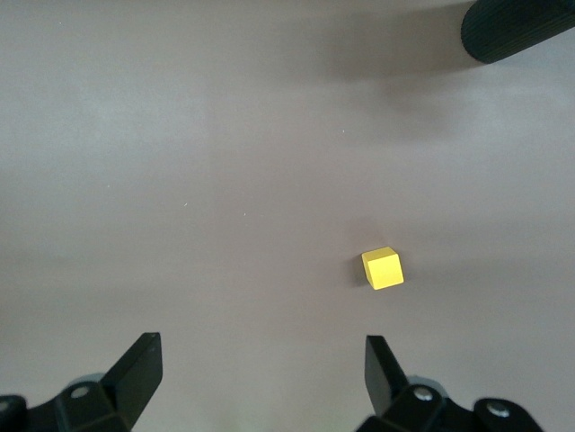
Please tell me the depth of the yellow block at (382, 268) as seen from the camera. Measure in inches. 21.3
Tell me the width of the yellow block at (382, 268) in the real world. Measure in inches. 2.3
